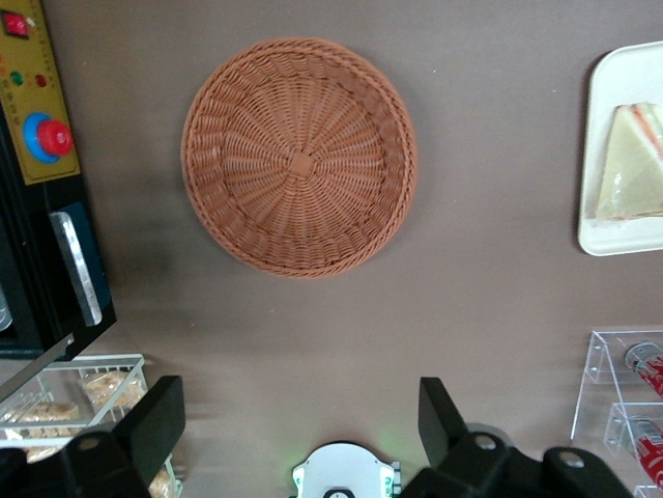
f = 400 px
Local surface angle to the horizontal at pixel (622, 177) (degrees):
86
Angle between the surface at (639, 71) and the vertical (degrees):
89
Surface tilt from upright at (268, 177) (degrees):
87
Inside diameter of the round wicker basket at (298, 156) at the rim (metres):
0.274
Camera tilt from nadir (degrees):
21
